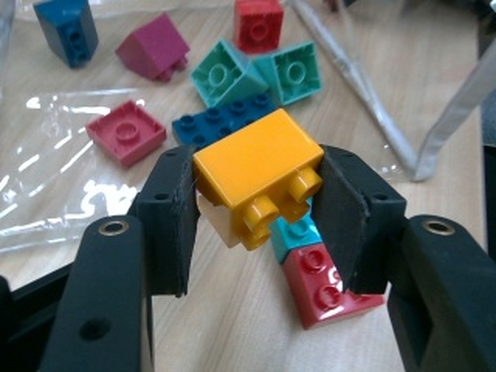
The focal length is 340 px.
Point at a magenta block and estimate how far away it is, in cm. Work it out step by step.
Position in the image: (152, 50)
Opposite edges: (130, 69), (181, 35)
Size in pixels = sqrt((181 - 130)^2 + (69 - 35)^2) = 61 px
Real size ≈ 4.1 cm
Depth = focal length * real size / size in pixels = 340 * 4.1 / 61 = 22.9 cm
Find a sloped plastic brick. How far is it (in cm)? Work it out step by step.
Position in the image: (287, 65)
Opposite edges: (282, 50), (297, 99)
Size in pixels = sqrt((297 - 282)^2 + (99 - 50)^2) = 51 px
Real size ≈ 3.2 cm
Depth = focal length * real size / size in pixels = 340 * 3.2 / 51 = 21.3 cm
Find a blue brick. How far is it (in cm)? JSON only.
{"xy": [202, 127], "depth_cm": 19.6}
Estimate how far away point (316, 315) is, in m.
0.136
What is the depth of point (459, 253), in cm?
6.6
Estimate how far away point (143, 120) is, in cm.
19.6
